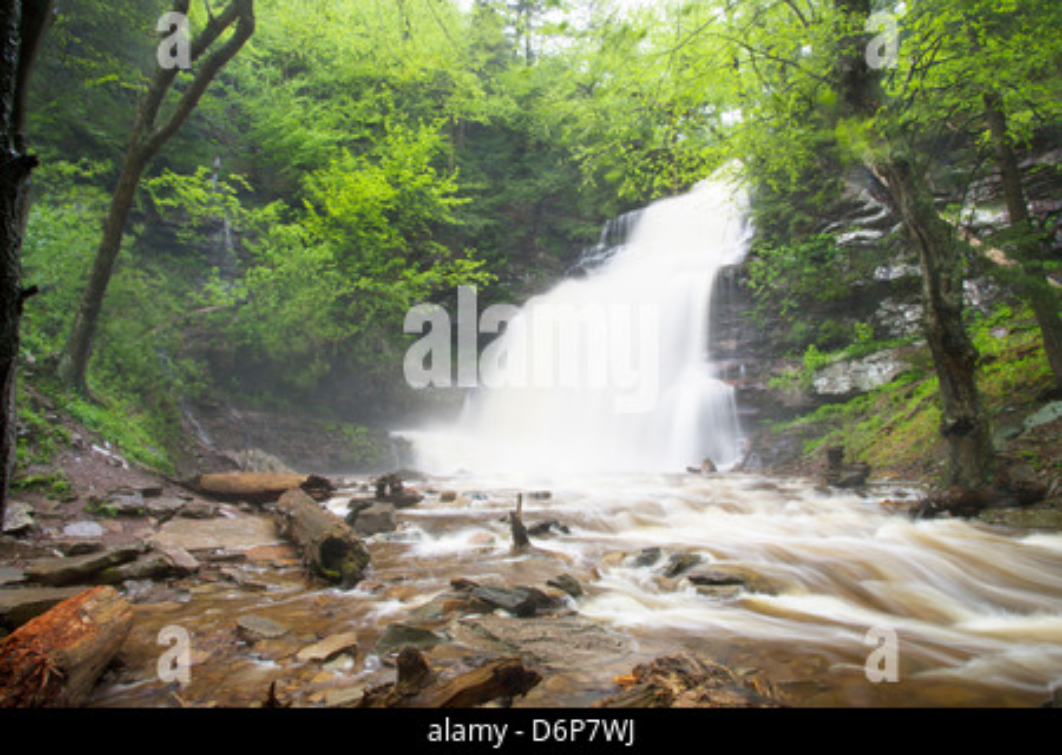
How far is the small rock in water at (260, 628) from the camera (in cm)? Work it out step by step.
Endpoints: (236, 621), (284, 635)
Actual span ≈ 28.7 cm
Span in pixels = √((284 − 236)² + (635 − 621)²) = 50 px
Focal length ≈ 490 px
Distance from the camera = focal length × actual span ÷ span in pixels = 490 × 28.7 ÷ 50 = 281.3 cm
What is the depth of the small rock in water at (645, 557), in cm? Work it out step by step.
Endpoints: (632, 558), (662, 555)
Actual span ≈ 27.7 cm
Span in pixels = √((662 − 632)² + (558 − 555)²) = 30 px
Distance from the camera = focal length × actual span ÷ span in pixels = 490 × 27.7 ÷ 30 = 452.4 cm
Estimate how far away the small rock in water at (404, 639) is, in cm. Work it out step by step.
Endpoints: (375, 646), (443, 638)
Actual span ≈ 36.8 cm
Span in pixels = √((443 − 375)² + (646 − 638)²) = 68 px
Distance from the camera = focal length × actual span ÷ span in pixels = 490 × 36.8 ÷ 68 = 265.2 cm
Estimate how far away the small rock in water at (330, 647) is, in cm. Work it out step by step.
Endpoints: (297, 659), (356, 634)
Actual span ≈ 33.3 cm
Span in pixels = √((356 − 297)² + (659 − 634)²) = 64 px
Distance from the camera = focal length × actual span ÷ span in pixels = 490 × 33.3 ÷ 64 = 255.0 cm
